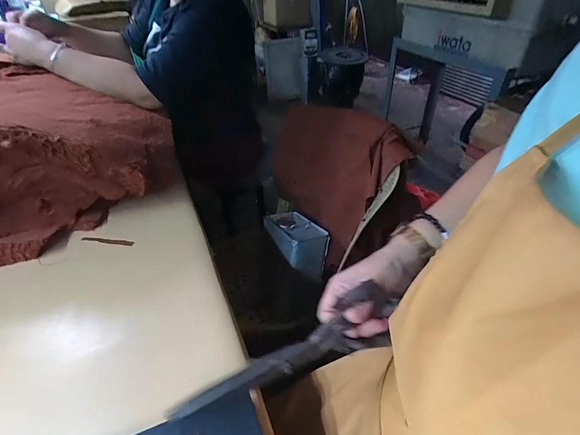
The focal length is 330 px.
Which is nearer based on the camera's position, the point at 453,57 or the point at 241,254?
the point at 241,254

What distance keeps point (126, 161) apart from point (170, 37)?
36.5 cm

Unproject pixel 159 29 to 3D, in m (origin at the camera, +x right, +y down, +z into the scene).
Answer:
(-0.334, -0.480, 0.841)

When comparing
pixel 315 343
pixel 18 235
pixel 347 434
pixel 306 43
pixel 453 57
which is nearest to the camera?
pixel 315 343

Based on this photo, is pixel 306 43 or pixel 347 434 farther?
pixel 306 43

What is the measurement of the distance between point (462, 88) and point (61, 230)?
8.513 feet

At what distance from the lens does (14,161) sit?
433 mm

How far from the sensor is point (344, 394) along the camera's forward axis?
0.402 metres

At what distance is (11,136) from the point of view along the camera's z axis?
40.5 centimetres

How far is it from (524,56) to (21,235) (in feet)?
4.918

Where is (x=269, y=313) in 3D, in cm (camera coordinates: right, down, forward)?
(-5.2, 24.9, 85.4)

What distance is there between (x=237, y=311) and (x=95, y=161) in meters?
0.529

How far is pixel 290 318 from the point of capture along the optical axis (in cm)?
83.6

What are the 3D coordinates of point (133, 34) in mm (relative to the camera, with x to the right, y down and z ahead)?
(-431, -505, 908)

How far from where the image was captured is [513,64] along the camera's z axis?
45.76 inches

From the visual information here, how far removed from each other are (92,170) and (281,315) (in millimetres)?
559

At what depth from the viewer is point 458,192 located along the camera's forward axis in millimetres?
378

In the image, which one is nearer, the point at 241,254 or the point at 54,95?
the point at 54,95

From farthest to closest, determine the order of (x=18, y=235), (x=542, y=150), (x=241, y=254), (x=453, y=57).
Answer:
(x=453, y=57) → (x=241, y=254) → (x=18, y=235) → (x=542, y=150)

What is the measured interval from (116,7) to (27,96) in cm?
129.2

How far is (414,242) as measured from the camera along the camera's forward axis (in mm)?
365

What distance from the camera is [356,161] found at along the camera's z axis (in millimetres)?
765

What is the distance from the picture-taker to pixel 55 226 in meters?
0.505
